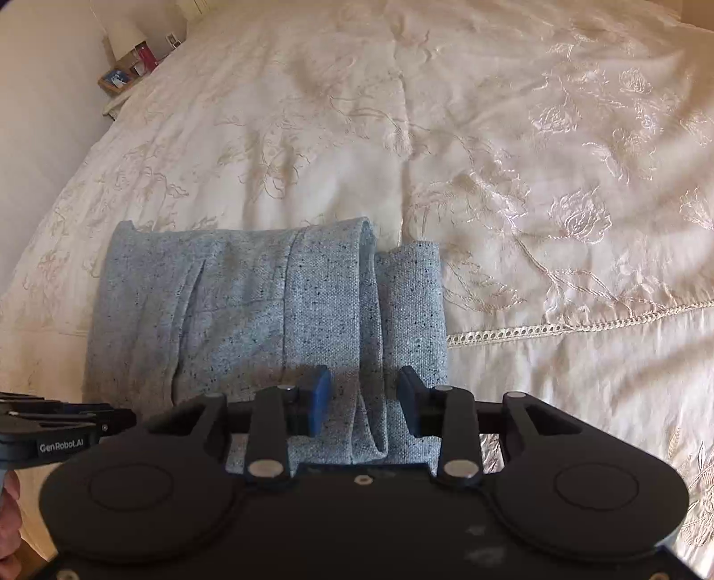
Pixel 462,217 — depth? Answer: 227 mm
Depth estimate for pixel 98,413, please. Answer: 163 mm
How far is it from pixel 94,269 over to pixel 462,100? Answer: 485 mm
Roughly how much farther back than pixel 447,234 is pixel 578,108? Answer: 34 mm
Which has the lower depth value, pixel 94,269 or pixel 617,111? Answer: pixel 617,111
